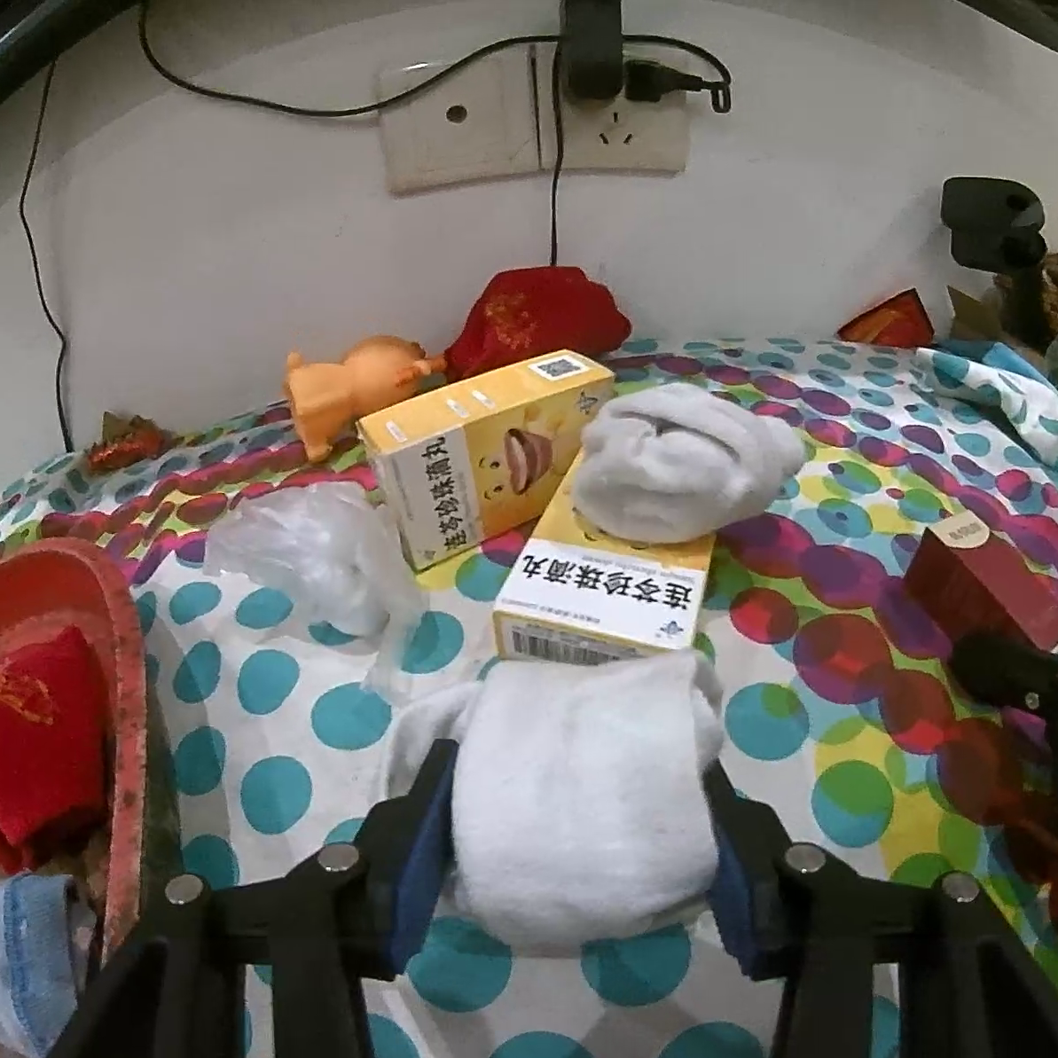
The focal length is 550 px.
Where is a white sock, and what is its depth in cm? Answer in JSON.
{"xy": [676, 460], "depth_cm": 12.9}
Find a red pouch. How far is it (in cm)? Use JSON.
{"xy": [528, 312], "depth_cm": 24.0}
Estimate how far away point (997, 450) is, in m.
0.224
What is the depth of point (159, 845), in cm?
9.8
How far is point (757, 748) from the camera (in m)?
0.135
